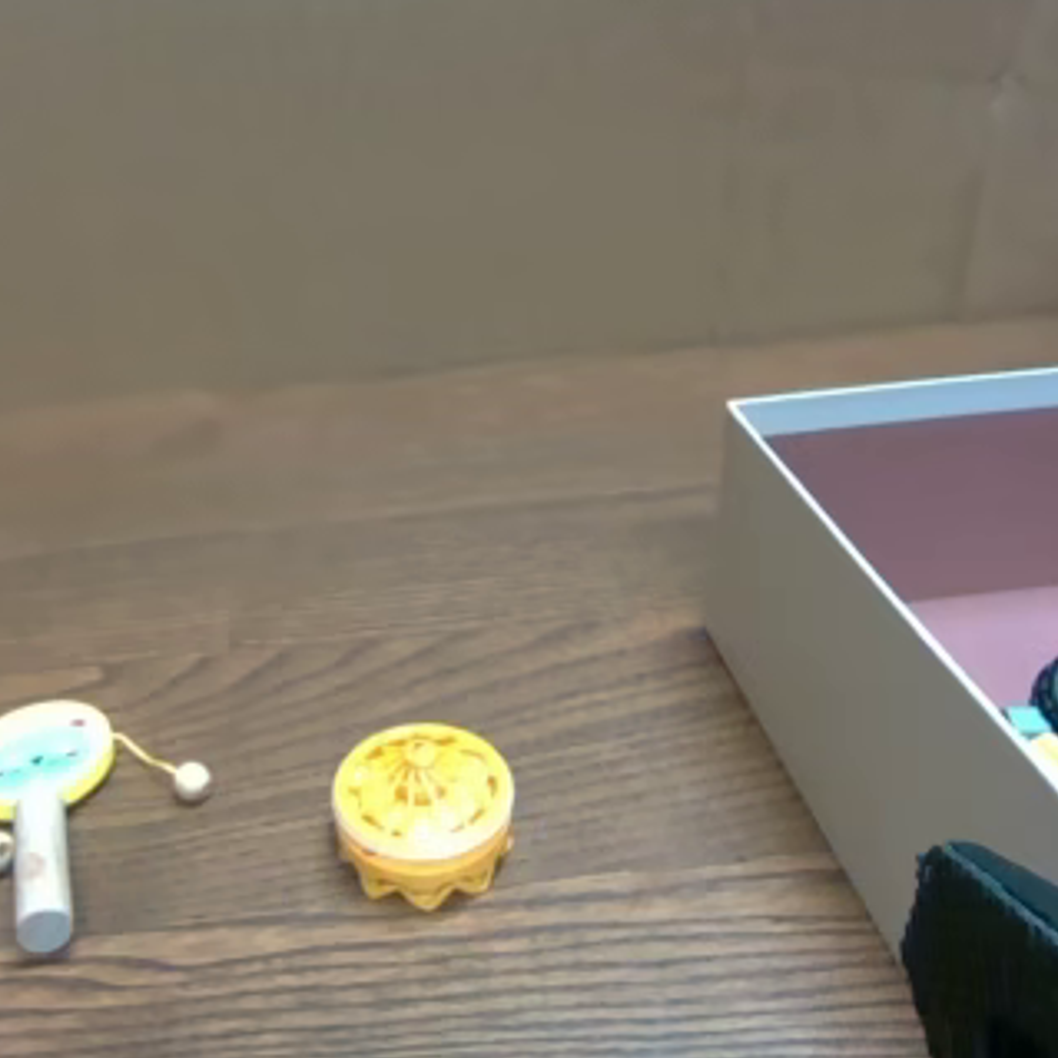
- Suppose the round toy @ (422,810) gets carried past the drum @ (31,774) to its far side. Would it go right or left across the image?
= left
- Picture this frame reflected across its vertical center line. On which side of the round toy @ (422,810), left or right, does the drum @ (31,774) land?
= right
